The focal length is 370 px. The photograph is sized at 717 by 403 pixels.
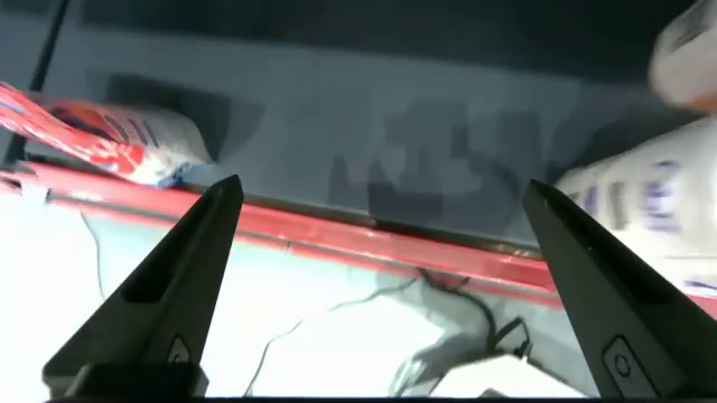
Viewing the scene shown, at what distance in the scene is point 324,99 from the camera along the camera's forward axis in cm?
29.4

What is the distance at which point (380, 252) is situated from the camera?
282 mm

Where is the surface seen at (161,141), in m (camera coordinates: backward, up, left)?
(-0.243, 0.044, 0.131)

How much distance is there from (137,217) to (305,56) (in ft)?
0.684

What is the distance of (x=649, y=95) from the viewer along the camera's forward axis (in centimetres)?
26.2

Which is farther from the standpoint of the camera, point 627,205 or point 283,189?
point 283,189

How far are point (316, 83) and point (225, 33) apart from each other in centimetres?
9.8

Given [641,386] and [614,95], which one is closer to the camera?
[641,386]

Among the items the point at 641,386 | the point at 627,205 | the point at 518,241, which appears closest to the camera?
the point at 641,386

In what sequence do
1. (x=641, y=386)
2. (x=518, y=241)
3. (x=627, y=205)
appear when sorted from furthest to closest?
1. (x=518, y=241)
2. (x=627, y=205)
3. (x=641, y=386)

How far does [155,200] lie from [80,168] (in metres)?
0.078

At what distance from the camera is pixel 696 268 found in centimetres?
13.2

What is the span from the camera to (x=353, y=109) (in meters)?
0.290

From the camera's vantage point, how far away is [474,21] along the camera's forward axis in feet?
0.936

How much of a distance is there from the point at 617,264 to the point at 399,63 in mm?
240

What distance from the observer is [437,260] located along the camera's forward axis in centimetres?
27.5

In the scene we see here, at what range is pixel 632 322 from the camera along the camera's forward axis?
0.251 ft

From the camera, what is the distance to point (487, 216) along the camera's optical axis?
26.5cm

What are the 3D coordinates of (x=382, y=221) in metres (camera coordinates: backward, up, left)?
(-0.273, -0.010, -0.017)

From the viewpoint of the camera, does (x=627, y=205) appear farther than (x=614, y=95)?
No

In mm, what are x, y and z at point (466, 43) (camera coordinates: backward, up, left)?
(-285, 127, -82)

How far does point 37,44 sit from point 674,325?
0.476 m

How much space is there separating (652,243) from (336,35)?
25.7cm
